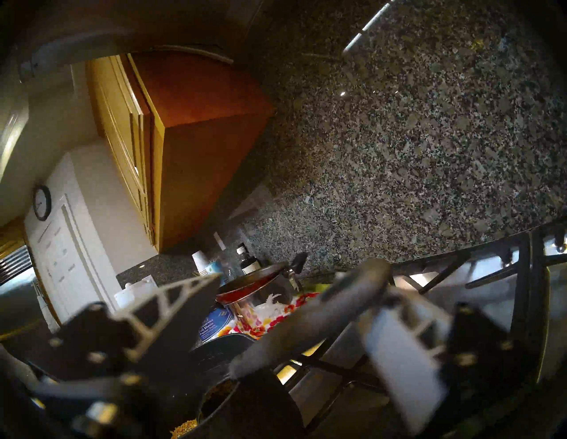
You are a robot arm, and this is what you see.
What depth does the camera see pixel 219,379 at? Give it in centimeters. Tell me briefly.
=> Estimated at 22.6cm.
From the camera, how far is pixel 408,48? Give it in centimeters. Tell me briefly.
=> I'd estimate 27.3cm.
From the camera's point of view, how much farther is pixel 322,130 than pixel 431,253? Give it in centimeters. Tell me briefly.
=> Pixel 322,130 sits 7.0cm further back.
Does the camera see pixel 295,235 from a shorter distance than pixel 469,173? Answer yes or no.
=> no
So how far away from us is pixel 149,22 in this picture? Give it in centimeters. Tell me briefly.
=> 32.5cm, roughly.
